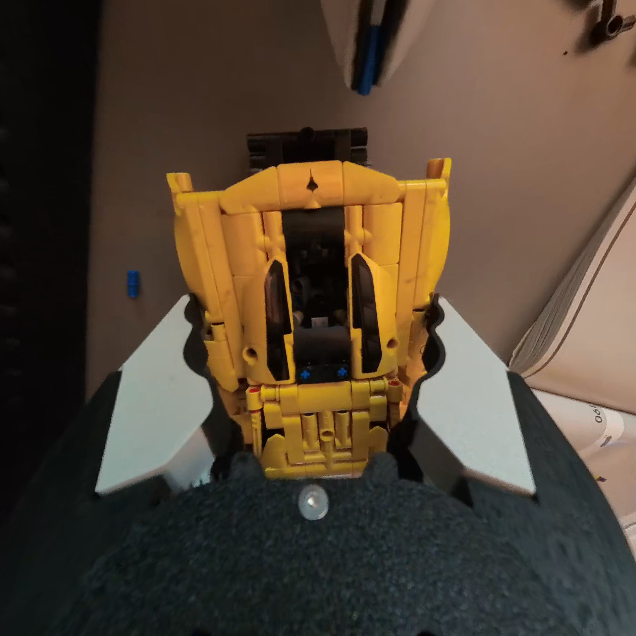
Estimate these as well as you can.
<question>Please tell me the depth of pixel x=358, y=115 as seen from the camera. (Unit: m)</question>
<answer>Close to 0.132 m.</answer>
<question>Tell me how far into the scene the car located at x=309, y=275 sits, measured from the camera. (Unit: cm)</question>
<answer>The car located at x=309, y=275 sits about 11.6 cm away.</answer>
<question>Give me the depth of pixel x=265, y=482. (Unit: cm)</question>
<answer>5.2 cm.</answer>
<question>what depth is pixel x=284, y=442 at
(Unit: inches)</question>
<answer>Its depth is about 5.1 in.</answer>
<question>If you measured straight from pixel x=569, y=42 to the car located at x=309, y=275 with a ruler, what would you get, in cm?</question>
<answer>Around 16.3 cm, point to point.</answer>
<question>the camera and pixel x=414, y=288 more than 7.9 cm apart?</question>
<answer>Yes</answer>
